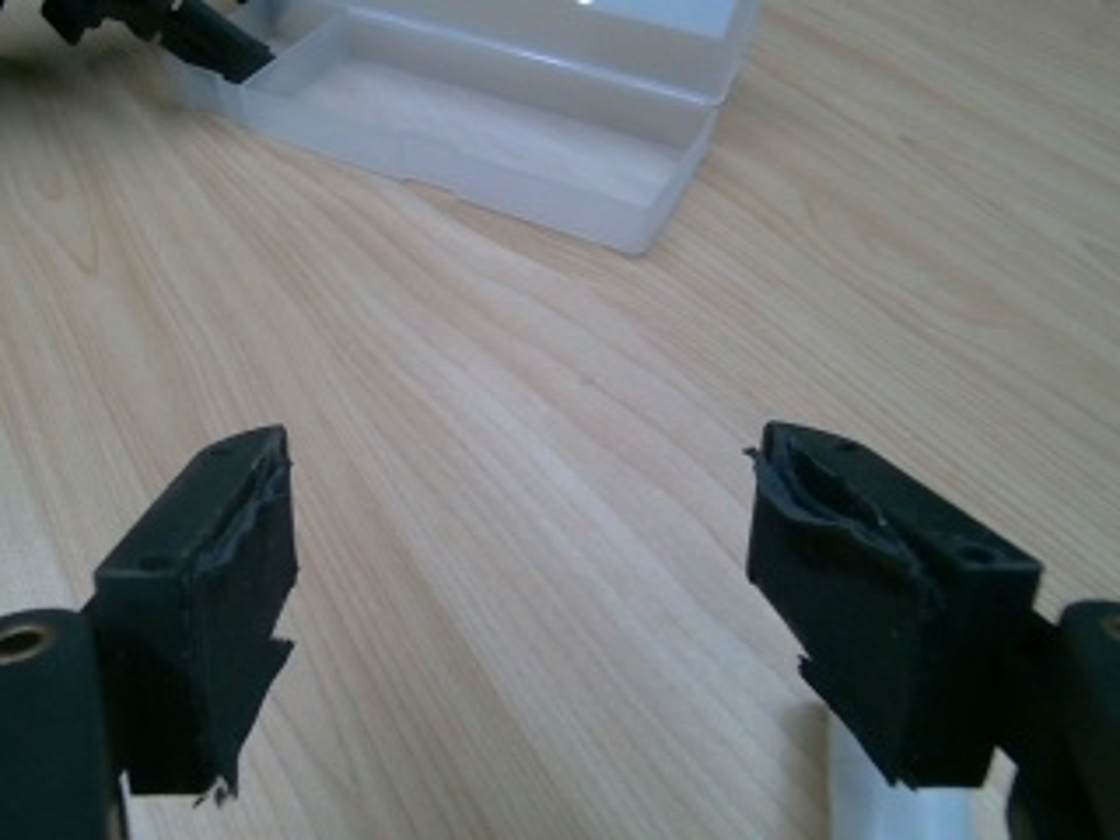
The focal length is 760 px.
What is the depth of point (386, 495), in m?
0.205
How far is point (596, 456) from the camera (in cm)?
21.1
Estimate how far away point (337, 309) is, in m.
0.247
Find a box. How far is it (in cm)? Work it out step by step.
Position in the image: (533, 103)
Edges: (250, 126), (712, 126)
Size in pixels = 712 - 250 = 462 px
True size: about 18.2 cm
Depth = focal length * true size / size in pixels = 760 * 18.2 / 462 = 29.9 cm
